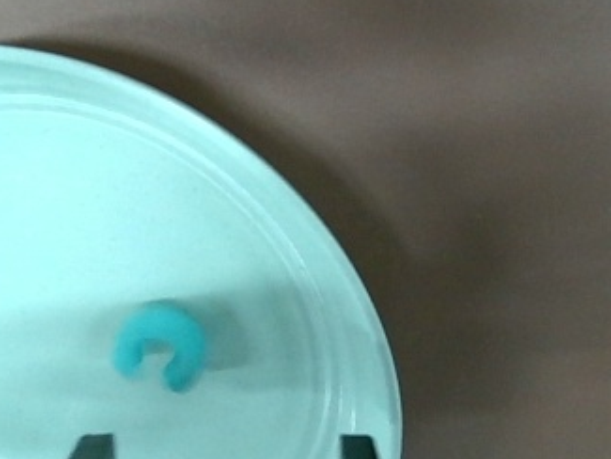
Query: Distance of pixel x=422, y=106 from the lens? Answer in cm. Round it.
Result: Pixel x=422, y=106 sits 18 cm from the camera.
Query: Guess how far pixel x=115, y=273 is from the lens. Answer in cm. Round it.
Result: In this image, the depth of pixel x=115, y=273 is roughly 19 cm.
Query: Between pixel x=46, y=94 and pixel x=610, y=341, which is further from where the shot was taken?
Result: Between pixel x=610, y=341 and pixel x=46, y=94, the one lying at greater depth is pixel x=610, y=341.
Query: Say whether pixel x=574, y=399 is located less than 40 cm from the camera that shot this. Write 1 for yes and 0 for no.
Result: 1
